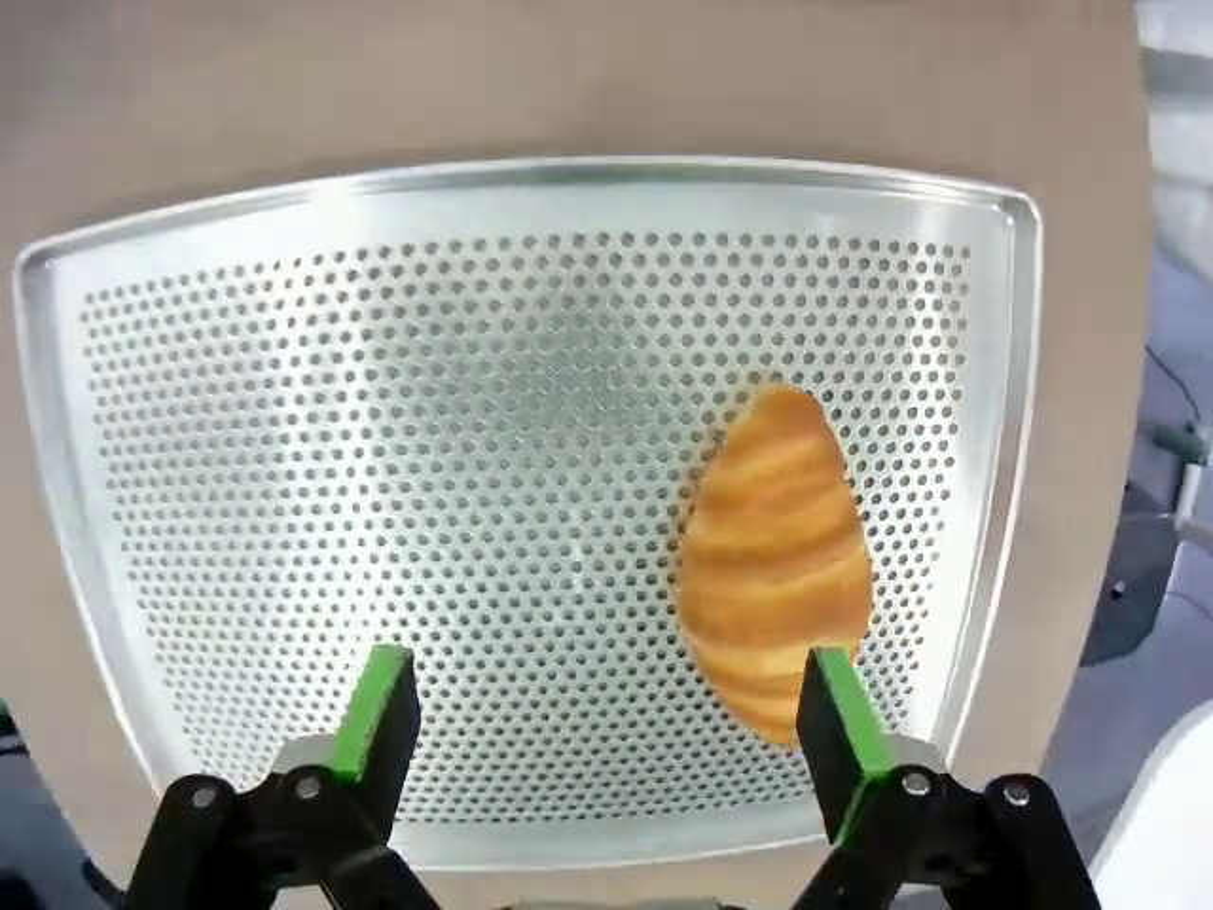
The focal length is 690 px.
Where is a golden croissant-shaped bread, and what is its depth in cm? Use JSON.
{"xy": [778, 569], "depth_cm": 21.5}
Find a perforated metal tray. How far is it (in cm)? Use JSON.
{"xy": [419, 406], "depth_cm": 23.7}
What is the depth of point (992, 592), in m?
0.27
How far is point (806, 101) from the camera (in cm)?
21.2
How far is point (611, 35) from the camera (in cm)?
20.2
